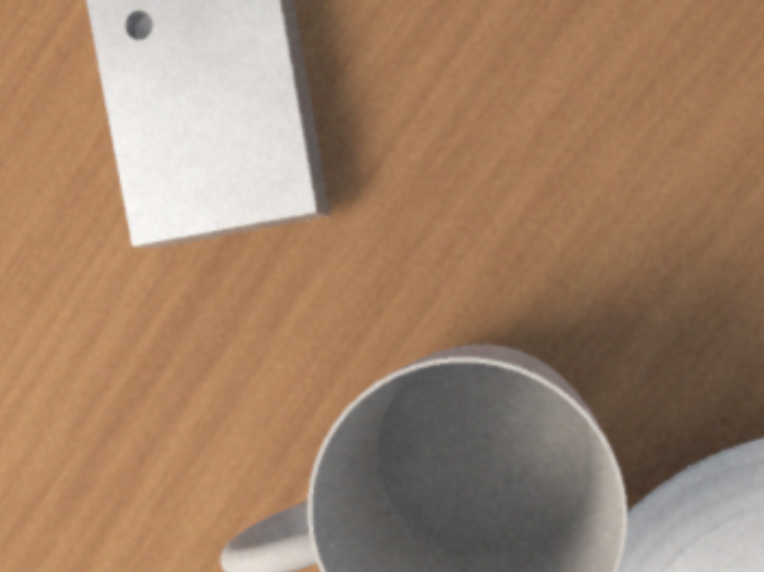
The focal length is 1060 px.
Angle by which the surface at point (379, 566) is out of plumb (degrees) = 2
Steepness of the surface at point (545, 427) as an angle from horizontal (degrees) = 0
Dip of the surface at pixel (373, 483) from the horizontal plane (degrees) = 85
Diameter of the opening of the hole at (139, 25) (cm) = 1.0
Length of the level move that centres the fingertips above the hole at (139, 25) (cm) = 18.4
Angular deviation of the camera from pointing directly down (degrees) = 8
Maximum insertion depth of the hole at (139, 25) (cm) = 0.8
